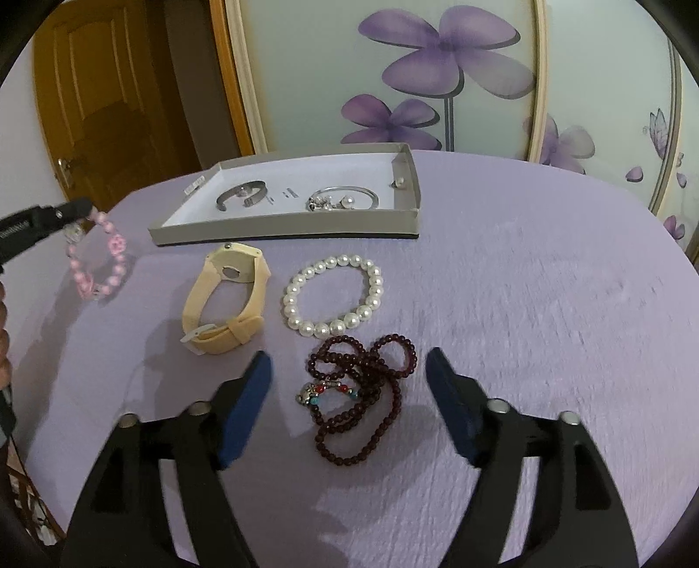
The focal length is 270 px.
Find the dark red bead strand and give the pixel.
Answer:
[363, 393]

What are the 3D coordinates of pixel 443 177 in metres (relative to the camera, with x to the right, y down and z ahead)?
(0.117, -0.131, 0.301)

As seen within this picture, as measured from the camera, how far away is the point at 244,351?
15.6cm

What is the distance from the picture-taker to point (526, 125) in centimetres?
54.3

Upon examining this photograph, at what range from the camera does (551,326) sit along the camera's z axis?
0.468ft

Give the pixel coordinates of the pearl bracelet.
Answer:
(334, 295)

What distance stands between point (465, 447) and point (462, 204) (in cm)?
24.4

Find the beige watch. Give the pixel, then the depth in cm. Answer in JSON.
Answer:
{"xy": [227, 302], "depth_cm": 18.8}

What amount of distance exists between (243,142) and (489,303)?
793 mm

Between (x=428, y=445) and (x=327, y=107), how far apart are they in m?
0.76

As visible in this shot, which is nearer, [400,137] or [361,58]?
[361,58]

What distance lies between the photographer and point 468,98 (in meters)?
0.54

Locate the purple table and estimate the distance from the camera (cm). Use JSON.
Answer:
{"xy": [546, 306], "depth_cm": 15.5}

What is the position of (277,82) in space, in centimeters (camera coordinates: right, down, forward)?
(-19.7, -55.0, 56.7)

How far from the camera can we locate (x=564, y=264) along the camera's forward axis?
18.0cm

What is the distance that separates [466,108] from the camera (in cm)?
55.9

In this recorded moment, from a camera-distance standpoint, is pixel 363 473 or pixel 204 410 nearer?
pixel 204 410

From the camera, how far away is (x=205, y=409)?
0.07 meters

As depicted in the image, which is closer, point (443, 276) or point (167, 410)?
point (167, 410)

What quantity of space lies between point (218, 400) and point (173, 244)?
0.26 meters

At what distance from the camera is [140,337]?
169 mm

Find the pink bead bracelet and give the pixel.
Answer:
(99, 261)
